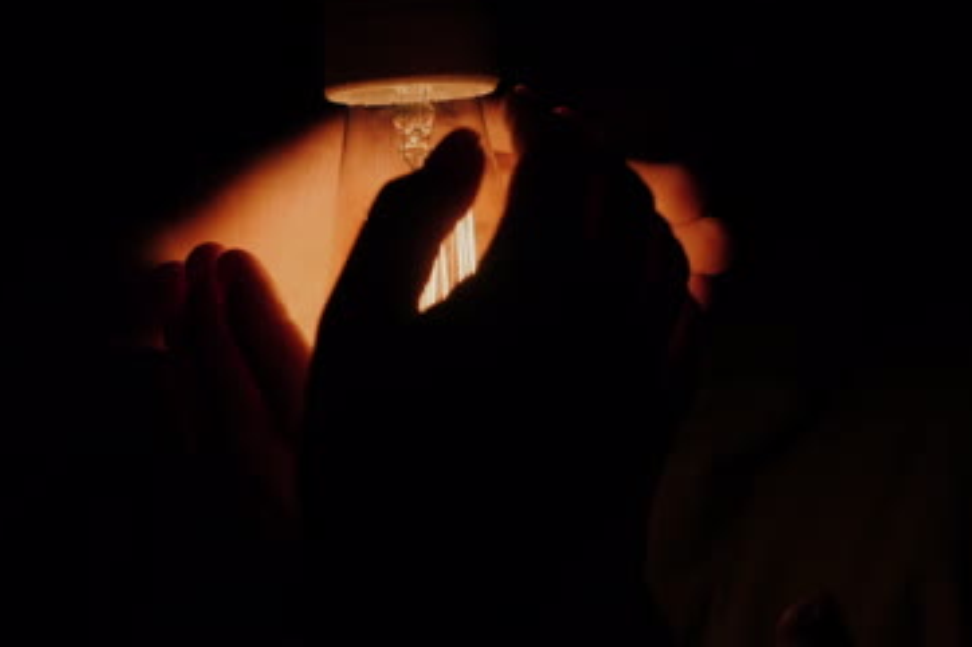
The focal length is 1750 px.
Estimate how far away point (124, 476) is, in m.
0.60
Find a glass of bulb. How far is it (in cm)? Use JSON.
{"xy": [401, 151], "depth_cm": 59.8}
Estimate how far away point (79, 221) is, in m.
0.59
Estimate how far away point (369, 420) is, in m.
0.47
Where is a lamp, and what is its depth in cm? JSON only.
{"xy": [409, 89], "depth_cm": 56.9}
